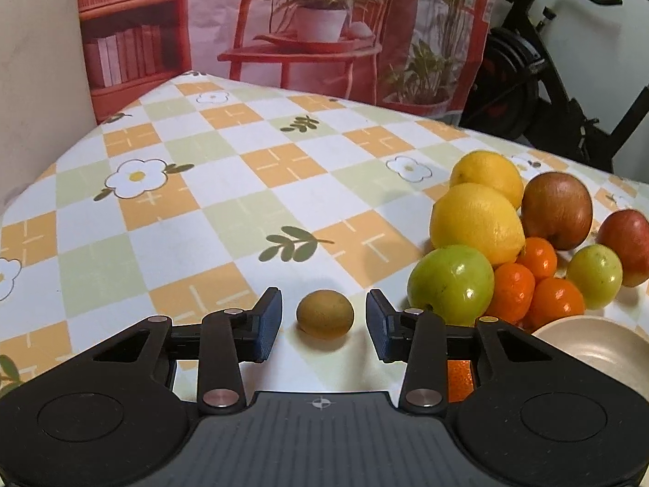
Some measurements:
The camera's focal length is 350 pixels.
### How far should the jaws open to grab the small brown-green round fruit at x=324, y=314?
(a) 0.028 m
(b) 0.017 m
(a)

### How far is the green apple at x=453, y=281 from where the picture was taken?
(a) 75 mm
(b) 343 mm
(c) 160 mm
(c)

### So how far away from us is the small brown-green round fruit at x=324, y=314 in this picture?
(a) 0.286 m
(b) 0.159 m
(b)

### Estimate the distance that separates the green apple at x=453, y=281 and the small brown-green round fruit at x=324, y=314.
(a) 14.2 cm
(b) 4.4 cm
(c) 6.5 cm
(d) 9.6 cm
(c)

